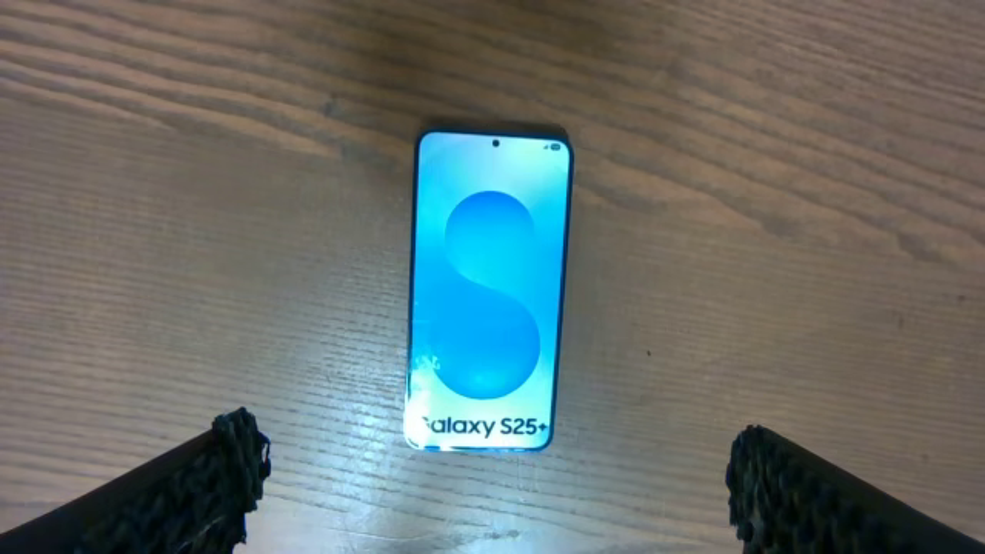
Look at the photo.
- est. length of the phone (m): 0.158
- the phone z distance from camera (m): 0.236
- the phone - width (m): 0.073
